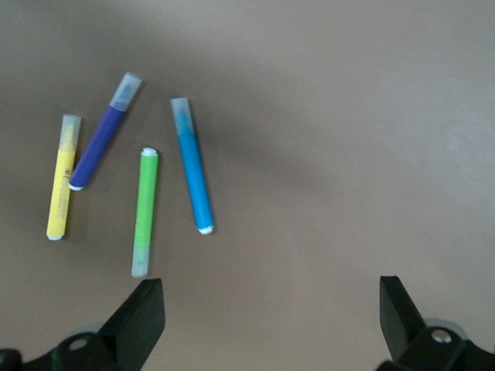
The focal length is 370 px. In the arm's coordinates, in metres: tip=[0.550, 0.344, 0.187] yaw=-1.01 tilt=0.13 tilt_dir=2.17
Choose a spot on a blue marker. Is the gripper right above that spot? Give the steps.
Blue marker: pixel (189, 146)
Where the gripper would land: (308, 189)
Offset right in the image: about -0.109 m
Offset up in the image: about 0.043 m
Image right, in the arm's axes = (cos(yaw), sin(yaw)) = (cos(-1.01), sin(-1.01)) = (0.532, -0.847)
Image up, in the arm's axes = (-sin(yaw), cos(yaw)) = (0.847, 0.532)
Move = offset right * image right + offset up * image up = -0.109 * (0.532, -0.847) + 0.043 * (0.847, 0.532) = (-0.022, 0.115) m
Target = tip + move = (0.550, 0.344) + (-0.022, 0.115) = (0.528, 0.459) m
Distance to move = sqrt((-0.022)^2 + 0.115^2) = 0.117 m
Lined up (within 0.02 m)? 0.117 >= 0.02, so no
